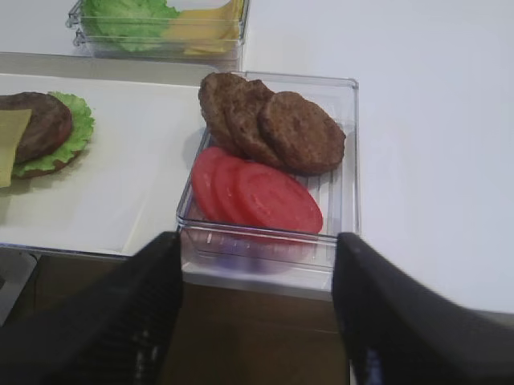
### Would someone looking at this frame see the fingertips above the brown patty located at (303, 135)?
No.

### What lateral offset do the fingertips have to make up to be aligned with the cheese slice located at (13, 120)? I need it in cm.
Laterally, the cheese slice located at (13, 120) lies away from the gripper tips by 22 cm left.

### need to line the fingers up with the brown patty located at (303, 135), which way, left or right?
Relative to my fingers, the brown patty located at (303, 135) is on my right.

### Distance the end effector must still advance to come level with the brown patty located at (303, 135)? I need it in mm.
Along where the gripper points, the separation between its tips and the brown patty located at (303, 135) is 248 mm.

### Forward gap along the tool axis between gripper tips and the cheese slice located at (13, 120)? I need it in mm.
Along the gripper's pointing direction, the cheese slice located at (13, 120) lies ahead of the fingertips by 254 mm.

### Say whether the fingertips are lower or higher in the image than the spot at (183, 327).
The fingertips are higher in the image.

